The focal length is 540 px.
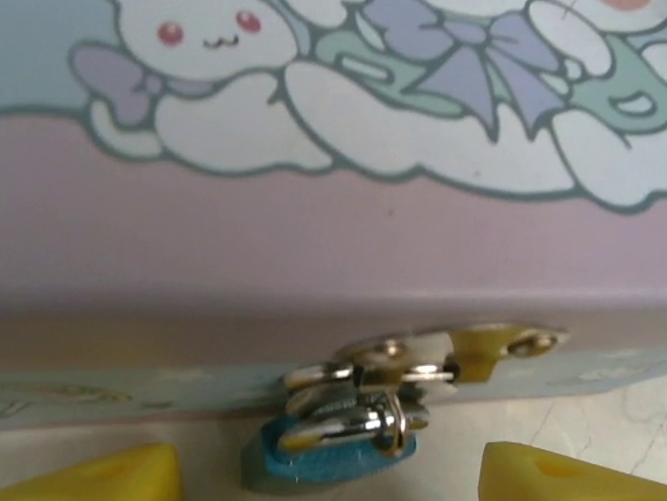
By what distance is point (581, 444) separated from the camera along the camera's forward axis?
12.0 centimetres

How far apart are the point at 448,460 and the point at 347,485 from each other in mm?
23

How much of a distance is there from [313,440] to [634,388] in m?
0.099

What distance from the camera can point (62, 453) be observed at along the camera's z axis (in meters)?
0.091

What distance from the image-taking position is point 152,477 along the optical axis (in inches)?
3.12

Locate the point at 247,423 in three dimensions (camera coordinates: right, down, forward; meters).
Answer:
(-0.017, 0.033, 0.102)

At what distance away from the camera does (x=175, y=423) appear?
0.098m

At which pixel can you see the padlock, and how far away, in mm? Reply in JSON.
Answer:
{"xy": [330, 456], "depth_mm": 77}

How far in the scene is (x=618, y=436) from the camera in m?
0.124

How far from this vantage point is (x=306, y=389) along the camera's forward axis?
71mm

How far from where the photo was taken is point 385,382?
68 millimetres

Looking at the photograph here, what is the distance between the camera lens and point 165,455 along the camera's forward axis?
0.085 metres

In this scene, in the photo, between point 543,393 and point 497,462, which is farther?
point 543,393

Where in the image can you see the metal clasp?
(415,361)

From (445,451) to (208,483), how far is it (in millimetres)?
49

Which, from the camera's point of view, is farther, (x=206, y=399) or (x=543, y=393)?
(x=543, y=393)

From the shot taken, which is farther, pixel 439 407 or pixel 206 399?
pixel 439 407

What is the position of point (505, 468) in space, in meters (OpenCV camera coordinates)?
(0.026, 0.034, 0.081)

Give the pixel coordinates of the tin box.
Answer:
[306,227]

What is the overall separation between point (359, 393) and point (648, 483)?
4.2 cm
